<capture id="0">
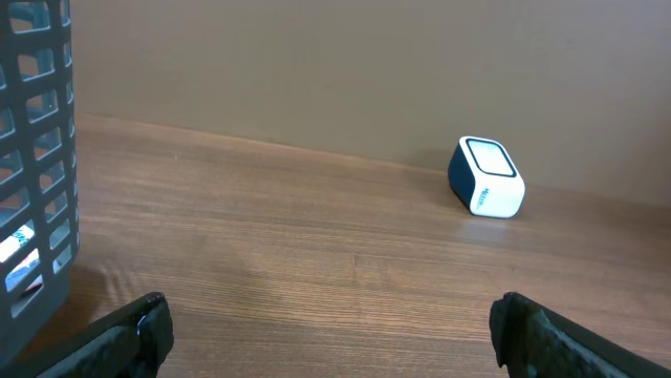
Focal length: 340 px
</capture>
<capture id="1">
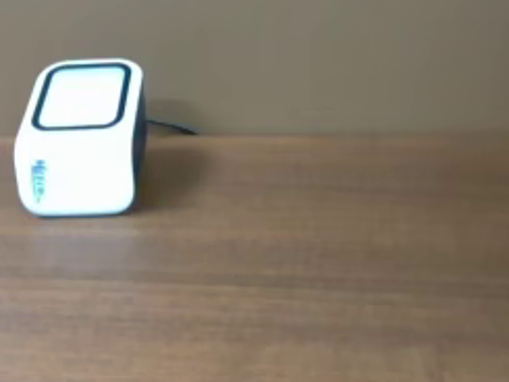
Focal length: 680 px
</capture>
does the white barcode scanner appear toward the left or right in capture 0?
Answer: right
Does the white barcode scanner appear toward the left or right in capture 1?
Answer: left
